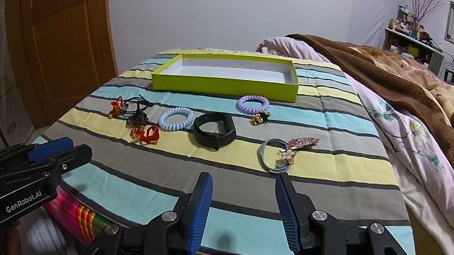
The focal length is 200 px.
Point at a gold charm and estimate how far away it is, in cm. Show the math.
Location: (260, 118)
Opposite edges: (250, 120), (269, 115)
Span in the image = sqrt((269 - 250)**2 + (120 - 115)**2) = 20 px
Physical span ~ 2.9 cm
Depth = focal length * physical span / span in the image = 200 * 2.9 / 20 = 29.0 cm
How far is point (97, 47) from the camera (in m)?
0.84
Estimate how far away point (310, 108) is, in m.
0.32
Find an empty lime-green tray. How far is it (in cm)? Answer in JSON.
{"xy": [224, 85], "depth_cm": 33.6}
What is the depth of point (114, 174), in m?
0.19
